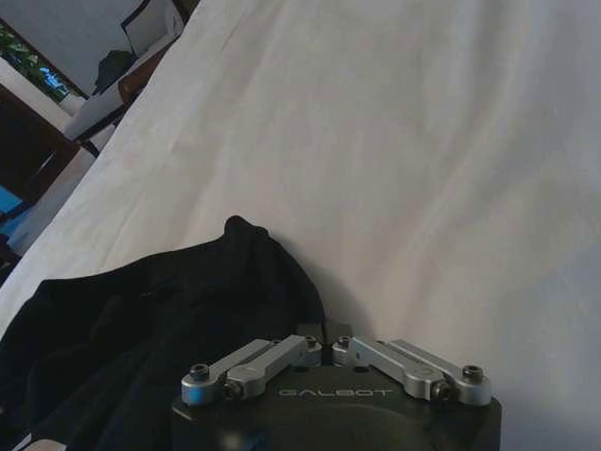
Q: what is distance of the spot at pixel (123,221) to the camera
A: 456 mm
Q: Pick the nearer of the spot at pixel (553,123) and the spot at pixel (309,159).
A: The spot at pixel (553,123)
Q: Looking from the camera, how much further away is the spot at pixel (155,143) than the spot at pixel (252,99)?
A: 116 mm
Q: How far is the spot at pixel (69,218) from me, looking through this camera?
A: 617 mm
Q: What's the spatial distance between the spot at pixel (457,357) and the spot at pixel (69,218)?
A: 616 mm
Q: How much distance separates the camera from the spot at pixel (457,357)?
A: 167 mm
